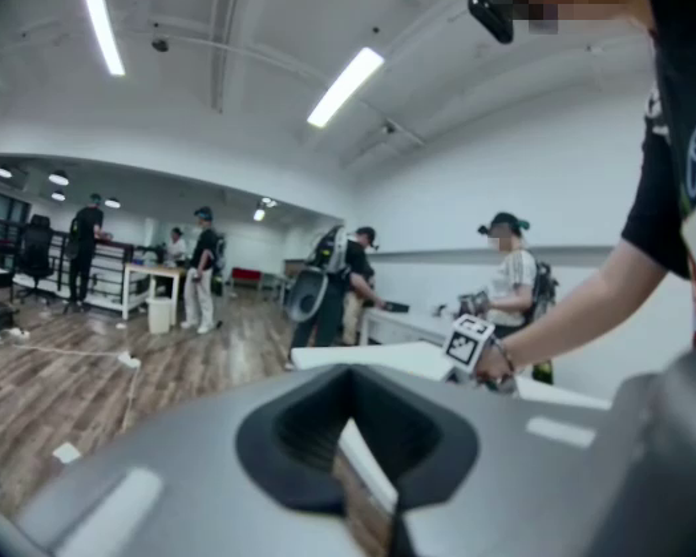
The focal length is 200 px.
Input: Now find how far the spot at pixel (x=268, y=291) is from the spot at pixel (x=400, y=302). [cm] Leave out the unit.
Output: 523
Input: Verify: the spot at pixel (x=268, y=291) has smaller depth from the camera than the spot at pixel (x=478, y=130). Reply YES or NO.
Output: NO
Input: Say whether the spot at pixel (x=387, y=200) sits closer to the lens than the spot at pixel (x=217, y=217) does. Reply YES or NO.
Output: YES
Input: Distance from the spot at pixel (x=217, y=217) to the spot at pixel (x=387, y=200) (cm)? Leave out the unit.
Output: 564
